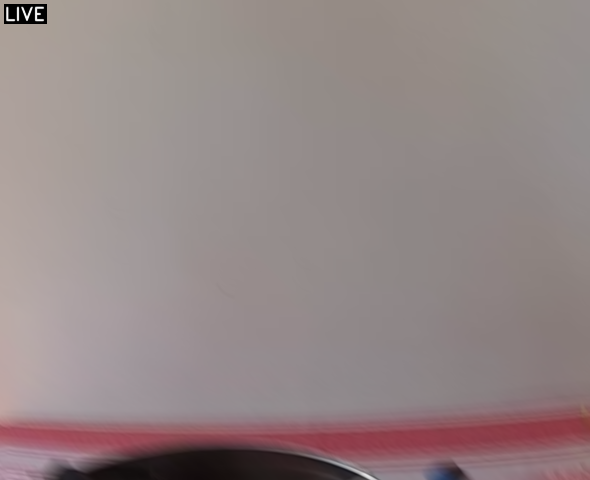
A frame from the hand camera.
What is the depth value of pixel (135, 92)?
41.9 cm.
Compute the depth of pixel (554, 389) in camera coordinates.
About 38.4 cm from the camera.
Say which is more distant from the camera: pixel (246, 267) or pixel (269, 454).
It's pixel (246, 267).
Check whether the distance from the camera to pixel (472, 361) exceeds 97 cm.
No.
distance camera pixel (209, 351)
43.4 cm or so.
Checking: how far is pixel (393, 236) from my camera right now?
That's 39.7 cm.
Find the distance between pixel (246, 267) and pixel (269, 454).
My estimate is 20.9 cm.
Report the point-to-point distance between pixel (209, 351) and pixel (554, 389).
Approximately 36.6 cm.
